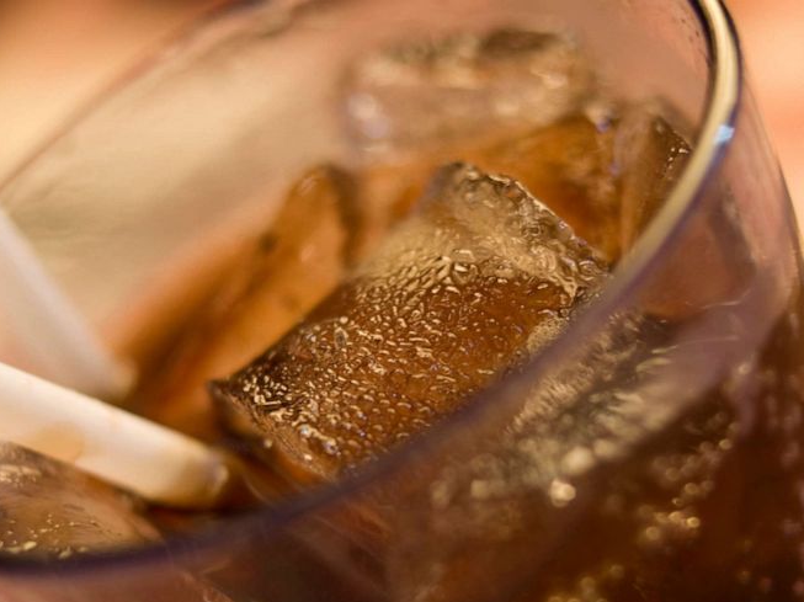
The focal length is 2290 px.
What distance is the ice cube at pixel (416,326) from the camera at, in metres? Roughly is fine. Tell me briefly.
The ice cube at pixel (416,326) appears at a camera distance of 0.18 metres.

